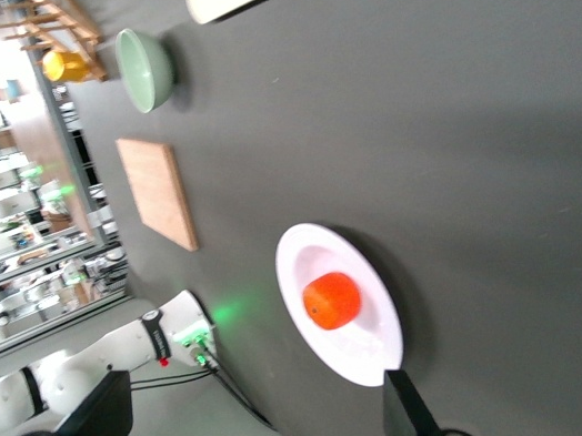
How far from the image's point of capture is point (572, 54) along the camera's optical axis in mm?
276

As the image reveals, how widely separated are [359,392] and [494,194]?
0.390 metres

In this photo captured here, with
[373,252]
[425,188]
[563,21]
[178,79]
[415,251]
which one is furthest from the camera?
[178,79]

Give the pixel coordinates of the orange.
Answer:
(332, 302)

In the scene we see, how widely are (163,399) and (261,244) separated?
0.659 metres

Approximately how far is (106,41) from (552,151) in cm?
94.5

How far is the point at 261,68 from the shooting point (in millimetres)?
538

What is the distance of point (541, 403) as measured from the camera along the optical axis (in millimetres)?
380

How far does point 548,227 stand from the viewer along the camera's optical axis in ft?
1.063

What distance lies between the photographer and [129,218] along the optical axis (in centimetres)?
137.2

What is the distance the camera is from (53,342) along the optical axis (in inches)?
56.89

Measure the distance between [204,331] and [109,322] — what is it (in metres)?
0.626

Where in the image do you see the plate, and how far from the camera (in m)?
(363,358), 0.535 m

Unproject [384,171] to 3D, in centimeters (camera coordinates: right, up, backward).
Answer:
(9.3, 4.6, -43.4)

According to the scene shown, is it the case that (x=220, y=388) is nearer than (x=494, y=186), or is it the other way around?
(x=494, y=186)

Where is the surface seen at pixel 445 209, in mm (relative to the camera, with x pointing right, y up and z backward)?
(139, 8, -391)

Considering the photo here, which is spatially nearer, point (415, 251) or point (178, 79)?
point (415, 251)

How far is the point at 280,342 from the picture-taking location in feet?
2.555

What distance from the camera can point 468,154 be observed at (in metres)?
0.356
